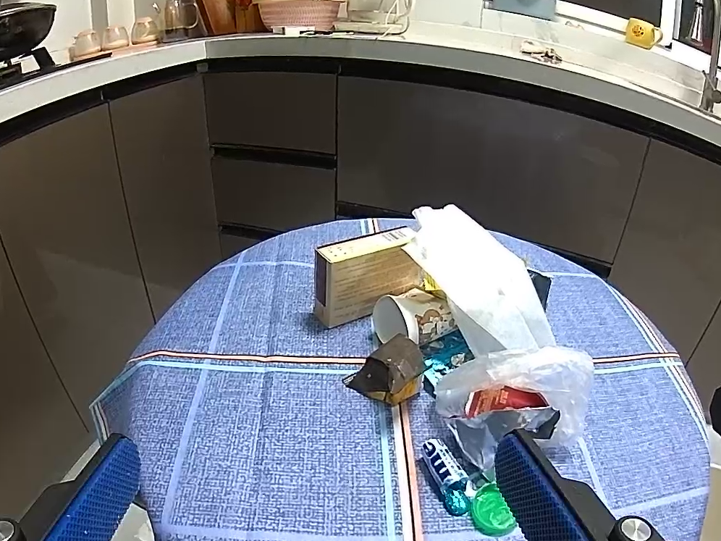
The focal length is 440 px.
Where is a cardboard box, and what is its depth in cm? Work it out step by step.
Location: (358, 270)
Endpoints: (355, 238), (372, 306)
Apparent size = √((372 - 355)² + (306 - 238)²) = 70 px
True size ≈ 6.6 cm
Distance from the camera = focal length · true size / apparent size = 440 · 6.6 / 70 = 41.5 cm
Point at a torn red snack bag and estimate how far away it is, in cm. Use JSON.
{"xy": [499, 397], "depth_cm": 31.0}
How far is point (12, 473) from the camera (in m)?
0.676
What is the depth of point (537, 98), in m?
0.726
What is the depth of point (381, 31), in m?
1.065
